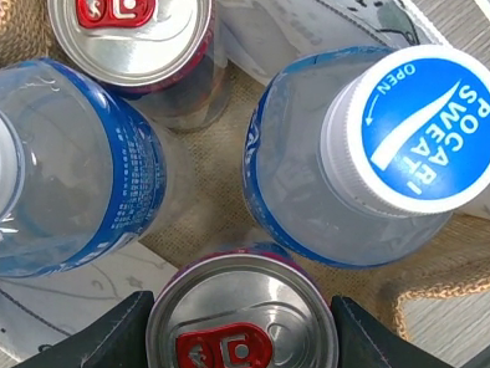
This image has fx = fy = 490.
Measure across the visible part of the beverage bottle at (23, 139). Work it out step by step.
Real span ≈ 5.5 cm
Edge pixels: (23, 62), (23, 275)
Span in the image = 275 - 62 = 213 px
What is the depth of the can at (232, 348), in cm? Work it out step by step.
Real span ≈ 4.9 cm
Edge pixels: (148, 363), (334, 330)
Span in the image = √((334 - 148)² + (363 - 330)²) = 189 px
Depth = focal length × real span / span in the image = 490 × 4.9 / 189 = 12.7 cm
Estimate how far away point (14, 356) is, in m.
0.143
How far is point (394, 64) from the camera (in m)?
0.085
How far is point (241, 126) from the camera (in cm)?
28.2
